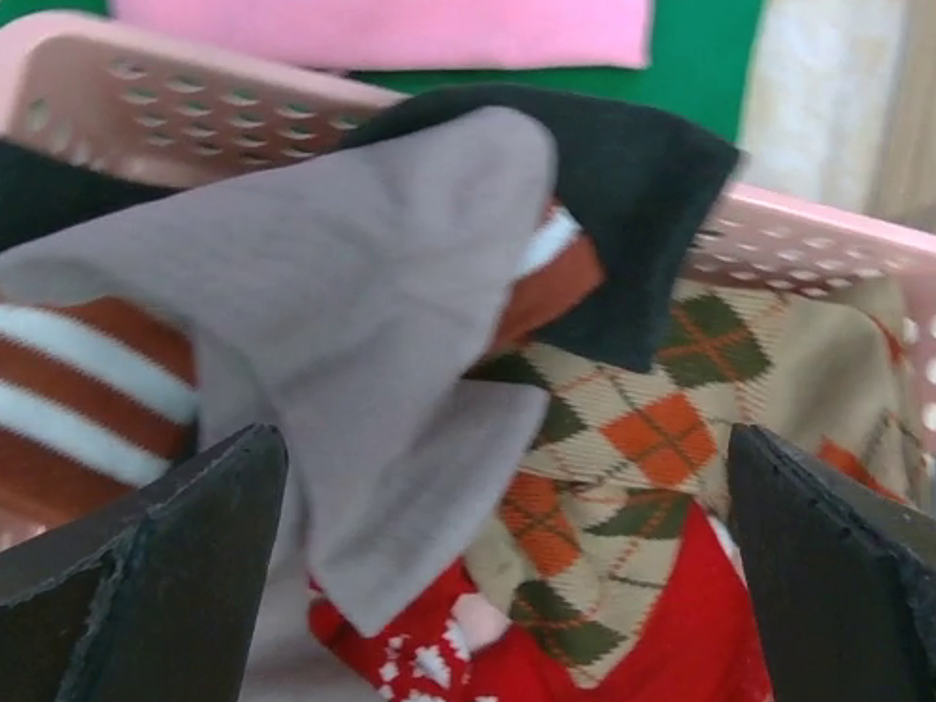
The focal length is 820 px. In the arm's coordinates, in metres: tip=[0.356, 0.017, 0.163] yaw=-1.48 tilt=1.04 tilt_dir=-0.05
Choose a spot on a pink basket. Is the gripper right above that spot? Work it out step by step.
Pink basket: at (159, 110)
Spot straight below the gripper: (453, 449)
Gap right in the image ~ -0.082 m
Gap up in the image ~ 0.099 m
Image right, in the arm's axes = (cos(yaw), sin(yaw)) = (cos(-1.48), sin(-1.48)) = (0.091, -0.996)
Image up, in the arm's axes = (-sin(yaw), cos(yaw)) = (0.996, 0.091)
Move = gap right * image right + gap up * image up = -0.082 * (0.091, -0.996) + 0.099 * (0.996, 0.091) = (0.091, 0.091) m
New position = tip + move = (0.356, 0.017) + (0.091, 0.091) = (0.447, 0.108) m
Length of the move = sqrt(0.091**2 + 0.091**2) = 0.129 m
Lined up (within 0.02 m)? 0.129 >= 0.02, so no
